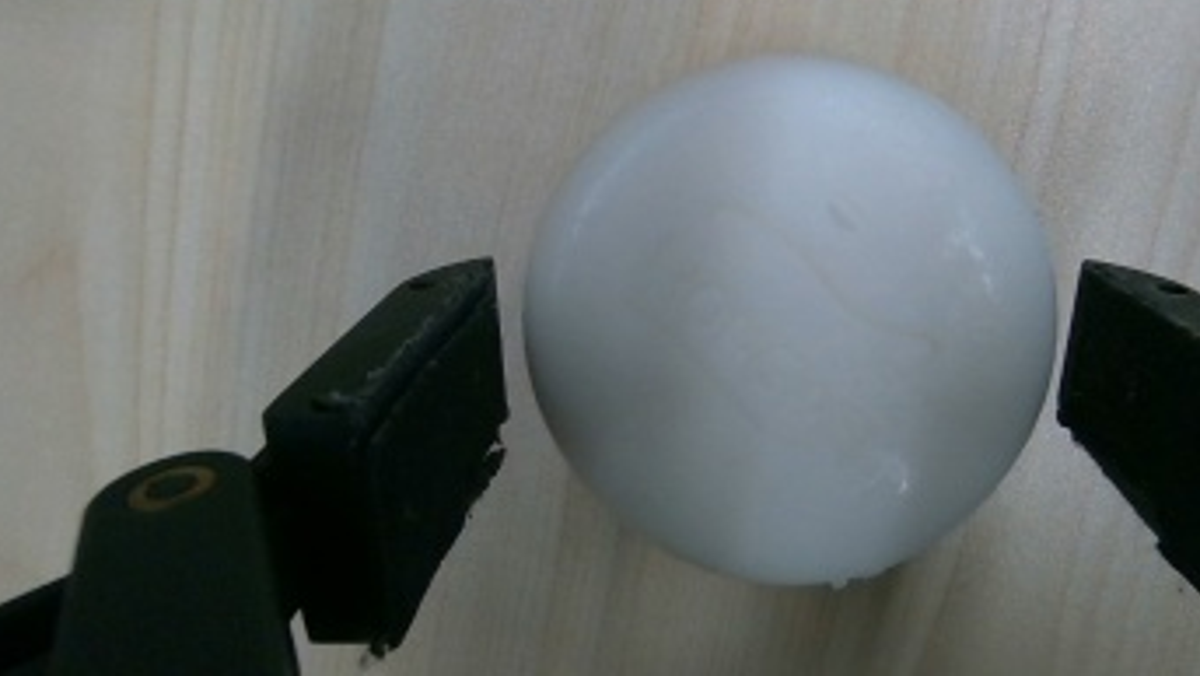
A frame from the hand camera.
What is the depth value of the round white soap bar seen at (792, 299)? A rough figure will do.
That's 9 centimeters.
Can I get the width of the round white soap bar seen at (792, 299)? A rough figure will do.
The round white soap bar seen at (792, 299): about 6 centimeters.
